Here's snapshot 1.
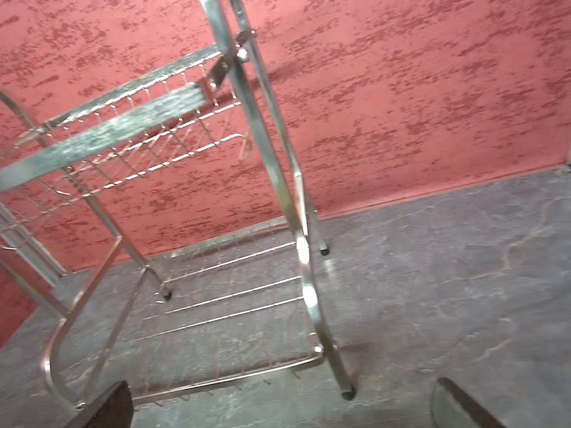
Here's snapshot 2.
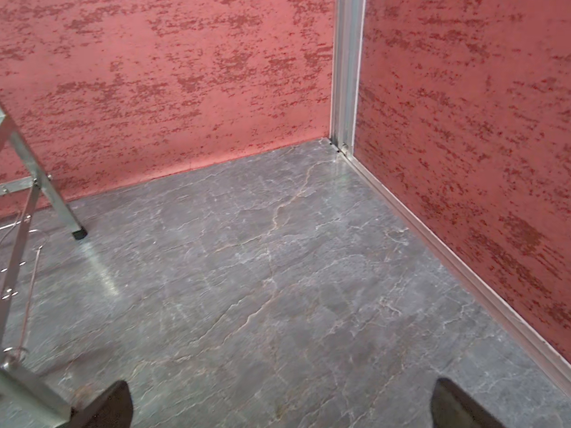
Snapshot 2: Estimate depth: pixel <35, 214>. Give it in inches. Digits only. 16.7
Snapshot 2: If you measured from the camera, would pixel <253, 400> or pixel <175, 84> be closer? pixel <253, 400>
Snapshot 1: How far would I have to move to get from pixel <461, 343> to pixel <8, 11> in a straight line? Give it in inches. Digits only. 31.0
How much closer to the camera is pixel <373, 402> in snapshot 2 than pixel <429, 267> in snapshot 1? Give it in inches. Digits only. 8.3
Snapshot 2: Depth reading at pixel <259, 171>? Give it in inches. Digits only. 18.6
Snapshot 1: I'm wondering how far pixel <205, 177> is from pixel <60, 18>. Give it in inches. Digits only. 12.7
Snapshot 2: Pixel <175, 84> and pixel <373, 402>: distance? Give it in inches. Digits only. 17.3
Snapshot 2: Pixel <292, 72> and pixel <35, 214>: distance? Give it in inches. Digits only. 17.0
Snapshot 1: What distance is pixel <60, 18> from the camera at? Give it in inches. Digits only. 18.9
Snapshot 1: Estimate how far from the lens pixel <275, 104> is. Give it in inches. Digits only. 15.8
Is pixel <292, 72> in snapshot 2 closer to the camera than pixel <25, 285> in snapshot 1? No.
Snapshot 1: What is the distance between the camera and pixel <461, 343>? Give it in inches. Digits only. 13.5
